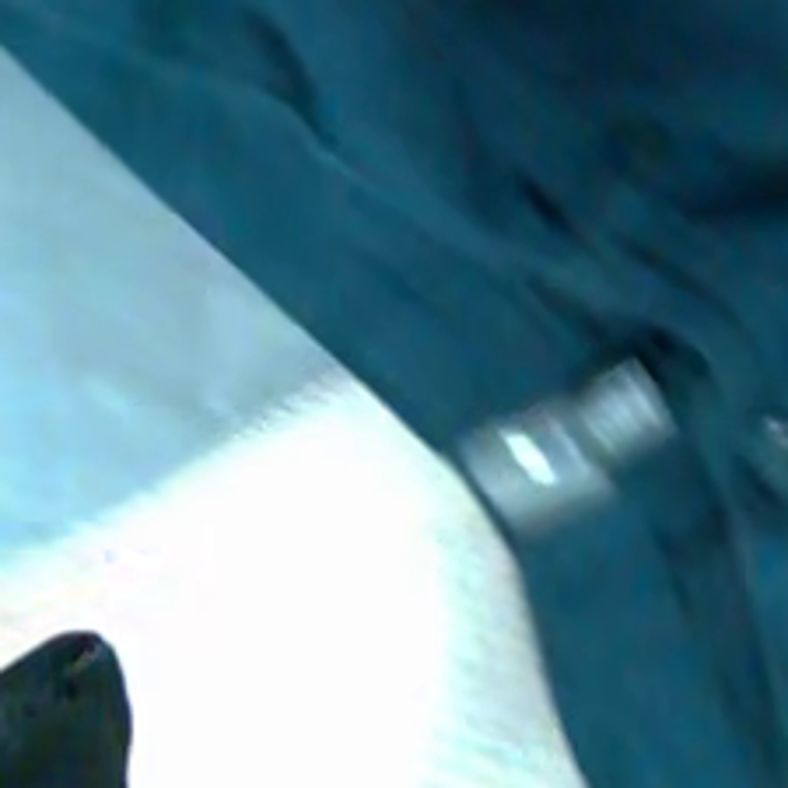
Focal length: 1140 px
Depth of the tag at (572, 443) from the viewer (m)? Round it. 0.29 m
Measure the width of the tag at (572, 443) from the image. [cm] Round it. 3 cm
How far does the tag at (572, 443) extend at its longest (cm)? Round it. 5 cm
